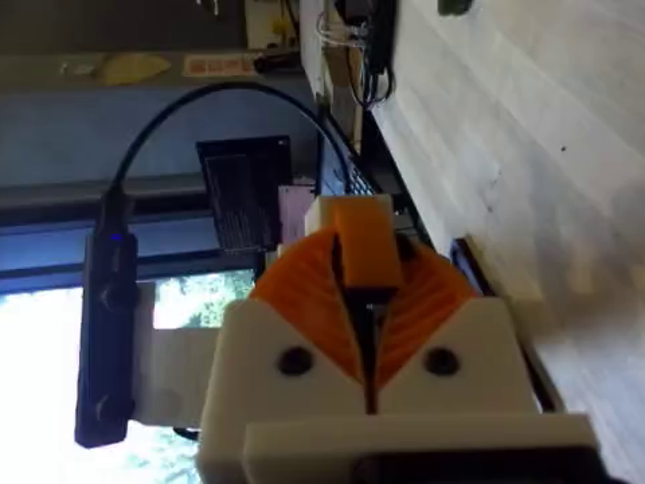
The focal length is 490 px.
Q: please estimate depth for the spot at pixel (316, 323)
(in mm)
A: 159 millimetres
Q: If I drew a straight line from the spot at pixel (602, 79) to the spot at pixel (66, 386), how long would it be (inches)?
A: 115.0 inches
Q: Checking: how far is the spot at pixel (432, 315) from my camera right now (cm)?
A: 15.8 centimetres
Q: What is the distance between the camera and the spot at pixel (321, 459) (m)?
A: 0.107 metres
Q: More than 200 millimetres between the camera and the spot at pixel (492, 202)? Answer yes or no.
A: Yes
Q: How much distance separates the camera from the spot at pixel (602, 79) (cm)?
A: 27.8 centimetres
